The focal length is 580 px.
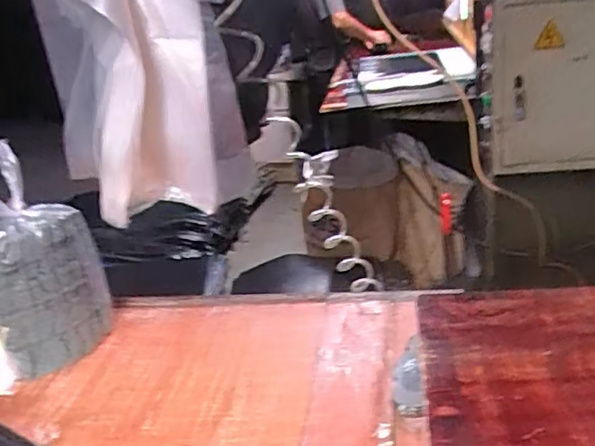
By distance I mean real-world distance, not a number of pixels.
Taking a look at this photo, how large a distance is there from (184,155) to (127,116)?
0.115m

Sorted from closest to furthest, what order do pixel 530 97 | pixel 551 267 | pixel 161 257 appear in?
pixel 530 97 → pixel 551 267 → pixel 161 257

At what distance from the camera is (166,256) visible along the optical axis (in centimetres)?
284.0

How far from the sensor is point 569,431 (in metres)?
0.567

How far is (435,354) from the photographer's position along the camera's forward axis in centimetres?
70.4

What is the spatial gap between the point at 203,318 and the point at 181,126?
494mm

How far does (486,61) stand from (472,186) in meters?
0.748

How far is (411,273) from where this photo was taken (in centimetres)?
252.2

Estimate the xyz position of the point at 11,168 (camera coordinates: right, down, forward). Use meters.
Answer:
(-0.534, -0.102, 1.123)

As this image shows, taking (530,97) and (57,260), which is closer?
(57,260)

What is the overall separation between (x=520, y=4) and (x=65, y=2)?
102.1 centimetres

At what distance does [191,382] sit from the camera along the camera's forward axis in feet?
3.503

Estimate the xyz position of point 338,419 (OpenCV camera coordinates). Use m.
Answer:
(0.068, 0.320, 0.947)

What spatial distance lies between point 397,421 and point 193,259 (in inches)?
78.86

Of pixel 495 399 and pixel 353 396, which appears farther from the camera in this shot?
pixel 353 396

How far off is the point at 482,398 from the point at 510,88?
1088 mm

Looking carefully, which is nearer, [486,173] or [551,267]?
[486,173]

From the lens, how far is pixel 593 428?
56.7cm

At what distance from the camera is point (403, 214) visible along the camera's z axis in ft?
7.473

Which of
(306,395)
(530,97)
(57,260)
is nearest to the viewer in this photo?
(306,395)

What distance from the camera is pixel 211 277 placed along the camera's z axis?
2.562m

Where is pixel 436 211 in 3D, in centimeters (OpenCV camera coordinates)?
(55.0, -4.4, 227.8)

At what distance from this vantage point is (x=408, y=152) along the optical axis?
242.0 centimetres
